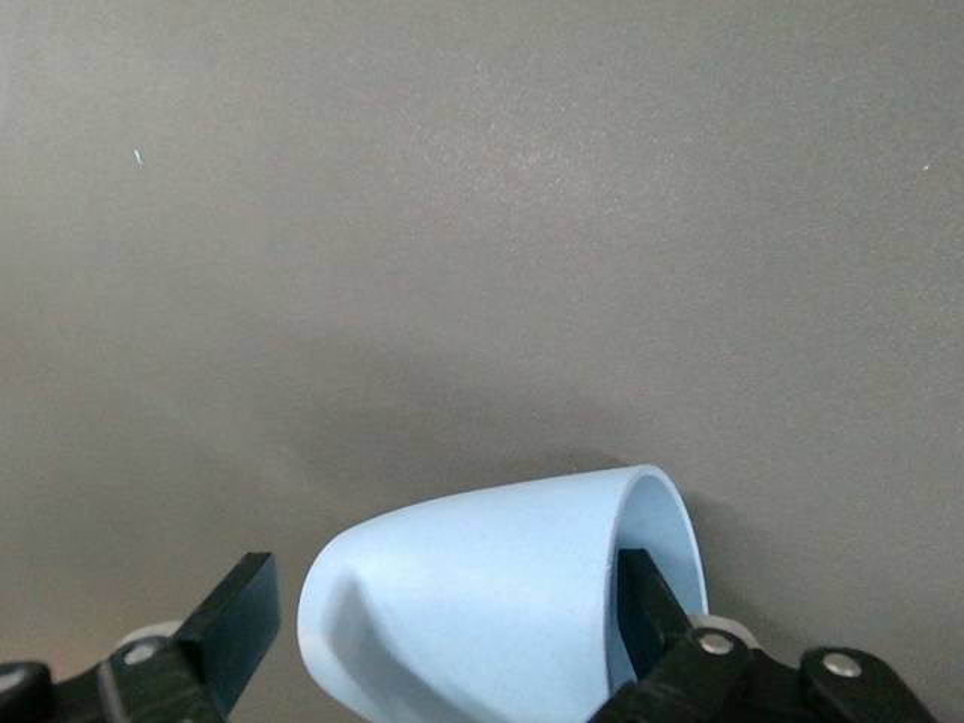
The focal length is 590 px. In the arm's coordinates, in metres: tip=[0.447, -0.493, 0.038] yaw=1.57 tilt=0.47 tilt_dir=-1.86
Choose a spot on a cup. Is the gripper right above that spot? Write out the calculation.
Cup: at (482, 603)
Spot straight below the gripper: (450, 588)
Error right in the picture ≈ 0.023 m
Error up in the picture ≈ 0.007 m (measured in the arm's xy plane; from this camera angle, the point appears below the landing spot)
Picture right, in the arm's axes = (cos(yaw), sin(yaw)) = (cos(1.57), sin(1.57)) = (0.001, 1.000)
Picture up, in the arm's axes = (-sin(yaw), cos(yaw)) = (-1.000, 0.001)
Move = error right × picture right + error up × picture up = 0.023 × (0.001, 1.000) + 0.007 × (-1.000, 0.001) = (-0.007, 0.023) m
New position = tip + move = (0.447, -0.493) + (-0.007, 0.023) = (0.440, -0.470) m
Distance to move = √((-0.007)² + 0.023²) = 0.024 m
Lined up (within 0.02 m)? 0.024 ≥ 0.02, so no
